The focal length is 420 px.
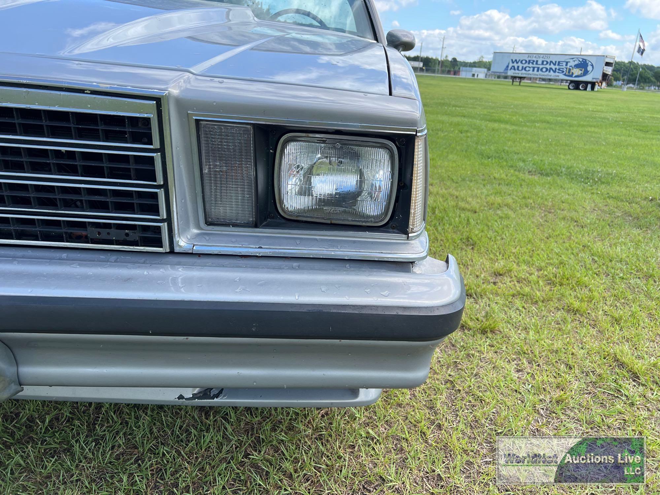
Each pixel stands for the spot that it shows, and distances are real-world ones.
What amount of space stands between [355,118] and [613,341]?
1.99 meters

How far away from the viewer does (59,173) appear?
1091 millimetres

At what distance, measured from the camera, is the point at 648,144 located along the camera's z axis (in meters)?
8.22

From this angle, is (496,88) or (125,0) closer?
(125,0)

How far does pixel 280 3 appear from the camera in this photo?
2.35 metres

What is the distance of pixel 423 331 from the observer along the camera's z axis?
1.10 m

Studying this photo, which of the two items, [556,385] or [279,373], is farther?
[556,385]

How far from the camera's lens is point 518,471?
5.12 feet

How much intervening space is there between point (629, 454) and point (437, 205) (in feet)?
9.24

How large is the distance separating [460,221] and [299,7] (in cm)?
220

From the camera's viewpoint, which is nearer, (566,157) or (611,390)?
(611,390)

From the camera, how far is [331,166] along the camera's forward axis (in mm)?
1184

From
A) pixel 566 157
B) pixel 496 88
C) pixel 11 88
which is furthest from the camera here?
pixel 496 88

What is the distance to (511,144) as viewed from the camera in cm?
748

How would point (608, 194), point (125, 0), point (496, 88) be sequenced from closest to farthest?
point (125, 0) < point (608, 194) < point (496, 88)

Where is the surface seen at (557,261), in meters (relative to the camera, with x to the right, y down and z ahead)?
(1.63, 0.10, 3.05)

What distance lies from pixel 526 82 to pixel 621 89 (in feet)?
36.0

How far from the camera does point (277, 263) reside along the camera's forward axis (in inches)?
45.7

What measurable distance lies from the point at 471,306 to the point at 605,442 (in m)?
0.98

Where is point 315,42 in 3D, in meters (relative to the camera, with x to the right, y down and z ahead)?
(-0.06, -0.78, 1.62)

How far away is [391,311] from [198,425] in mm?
1033

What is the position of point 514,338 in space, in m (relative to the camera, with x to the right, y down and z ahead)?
(0.98, 0.48, 2.25)

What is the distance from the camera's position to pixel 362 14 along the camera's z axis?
2402 mm
